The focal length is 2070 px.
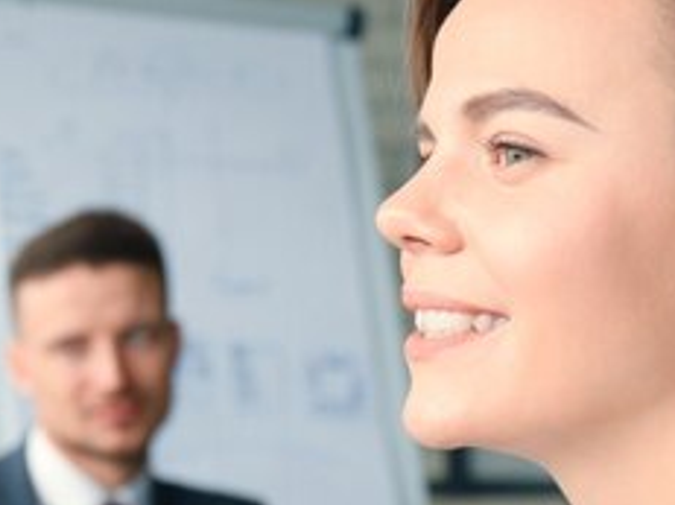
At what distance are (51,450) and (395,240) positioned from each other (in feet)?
6.37

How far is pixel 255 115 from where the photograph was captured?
13.8 feet

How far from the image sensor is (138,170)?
402 centimetres

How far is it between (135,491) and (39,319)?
0.29 metres

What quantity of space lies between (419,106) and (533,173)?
0.21m

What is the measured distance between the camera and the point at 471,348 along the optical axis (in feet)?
3.50

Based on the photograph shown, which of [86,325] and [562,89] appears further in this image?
[86,325]

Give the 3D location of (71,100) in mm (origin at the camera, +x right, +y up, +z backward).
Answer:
(-511, 292, -3984)

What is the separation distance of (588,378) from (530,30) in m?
0.18

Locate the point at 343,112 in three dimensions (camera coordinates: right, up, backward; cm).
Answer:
(1, 29, -433)

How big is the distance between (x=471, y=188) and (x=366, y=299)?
125 inches

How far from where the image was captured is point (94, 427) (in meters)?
2.97

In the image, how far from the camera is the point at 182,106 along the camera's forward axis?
4122mm

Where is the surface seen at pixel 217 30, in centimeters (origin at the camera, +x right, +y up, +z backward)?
(-24, 45, -423)

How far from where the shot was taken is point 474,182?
106cm

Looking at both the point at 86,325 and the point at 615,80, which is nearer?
the point at 615,80

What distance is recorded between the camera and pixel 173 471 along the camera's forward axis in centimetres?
392

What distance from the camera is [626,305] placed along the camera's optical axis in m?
1.04

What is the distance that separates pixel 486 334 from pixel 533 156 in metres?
0.09

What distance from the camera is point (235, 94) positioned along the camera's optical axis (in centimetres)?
420
